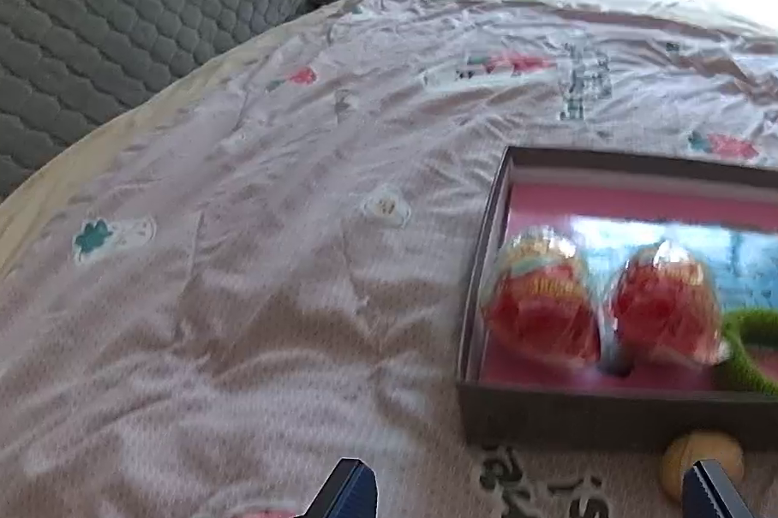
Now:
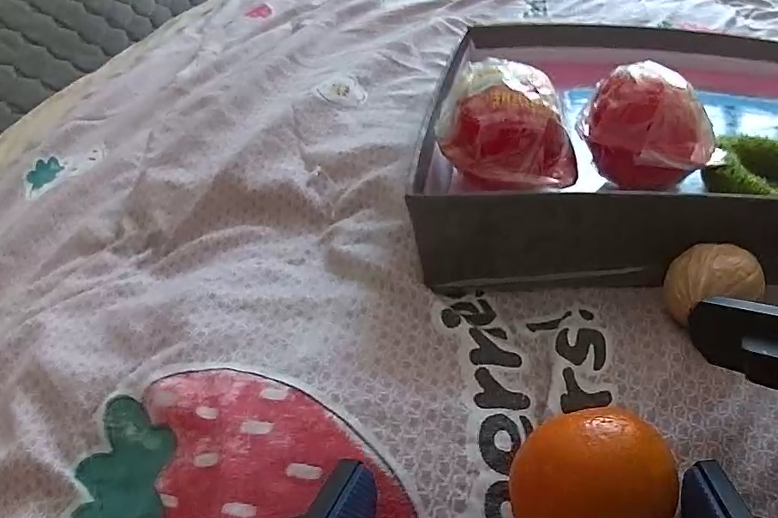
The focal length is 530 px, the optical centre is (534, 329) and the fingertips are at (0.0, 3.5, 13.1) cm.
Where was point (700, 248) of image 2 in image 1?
[695, 438]
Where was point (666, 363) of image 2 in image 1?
out of view
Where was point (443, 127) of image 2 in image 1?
[485, 294]
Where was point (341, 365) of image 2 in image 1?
out of view
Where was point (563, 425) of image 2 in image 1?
out of view
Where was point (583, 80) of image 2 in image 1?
[613, 211]
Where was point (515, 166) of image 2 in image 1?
[547, 347]
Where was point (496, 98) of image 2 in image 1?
[535, 285]
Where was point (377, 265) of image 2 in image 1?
[424, 421]
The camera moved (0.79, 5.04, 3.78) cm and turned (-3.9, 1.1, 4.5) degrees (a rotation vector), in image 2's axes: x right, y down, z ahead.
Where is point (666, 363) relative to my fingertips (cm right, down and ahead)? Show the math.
In image 1: out of view, so can't triangulate
Estimated depth ≈ 15.5 cm
Right of the camera = (x - centre x) × depth / focal length = (666 - 534) × 15.5 / 530 = 3.9 cm
Down from the camera = (y - centre y) × depth / focal length = (363 - 329) × 15.5 / 530 = 1.0 cm
From the fingertips = (right, down, depth) - fingertips = (3.9, 1.0, 15.5) - (0.0, 3.5, 13.1) = (3.9, -2.5, 2.4) cm
Is that point where the fingertips would close? no
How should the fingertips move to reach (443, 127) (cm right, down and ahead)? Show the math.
In image 1: (485, 294)
Lens distortion: too large to triangulate
Estimated depth ≈ 18.9 cm
Right of the camera ≈ -3.5 cm
Down from the camera ≈ -7.7 cm
From the fingertips = (right, down, depth) - fingertips = (-3.5, -7.7, 18.9) - (0.0, 3.5, 13.1) = (-3.5, -11.2, 5.8) cm
Is that point where the fingertips would close? no
